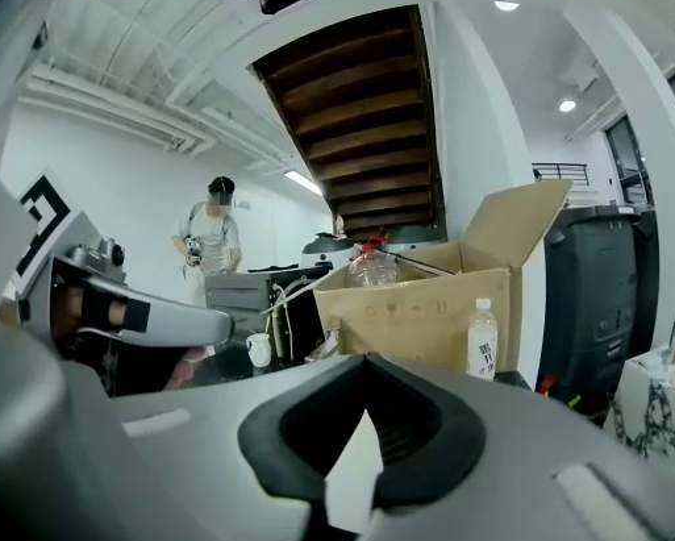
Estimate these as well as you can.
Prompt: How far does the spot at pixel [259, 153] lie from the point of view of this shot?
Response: 2252 millimeters

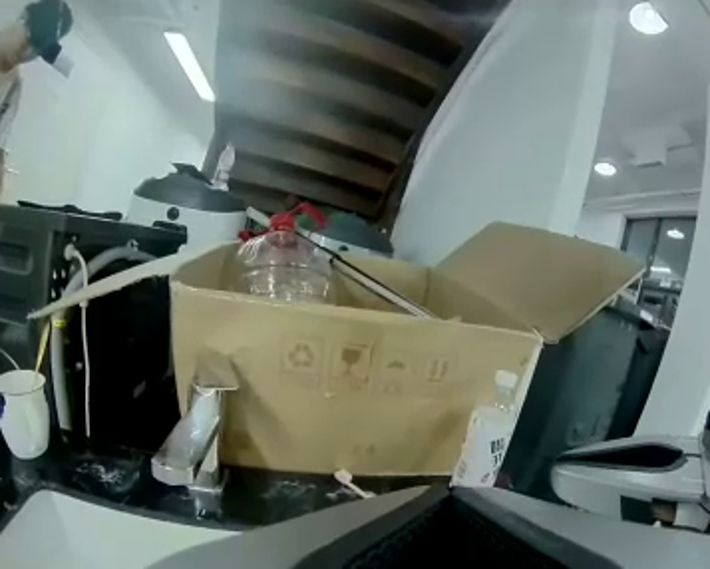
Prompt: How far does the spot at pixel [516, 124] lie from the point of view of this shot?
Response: 960 millimeters

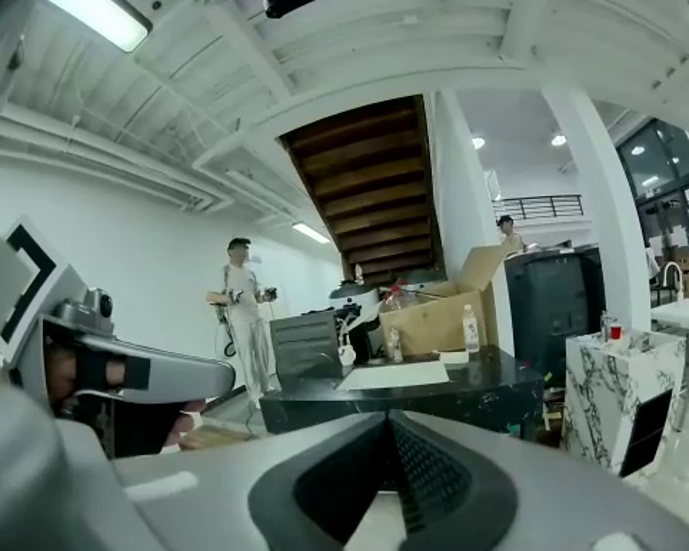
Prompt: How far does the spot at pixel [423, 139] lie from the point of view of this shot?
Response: 1749 millimeters

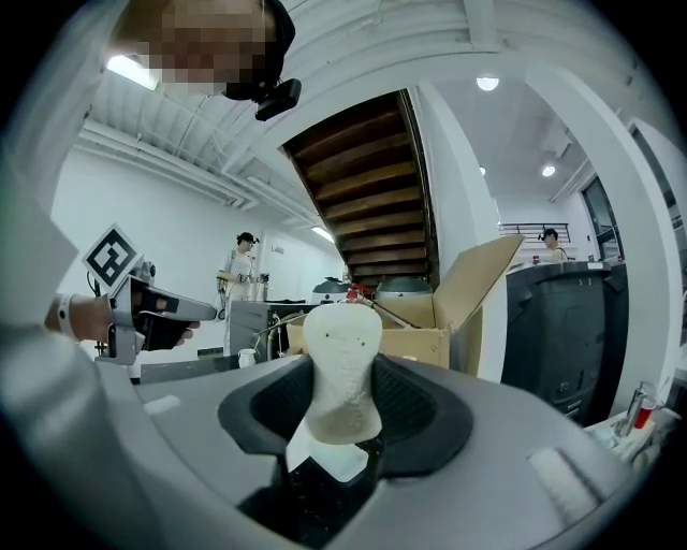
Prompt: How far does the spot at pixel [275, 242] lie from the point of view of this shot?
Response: 2930 millimeters

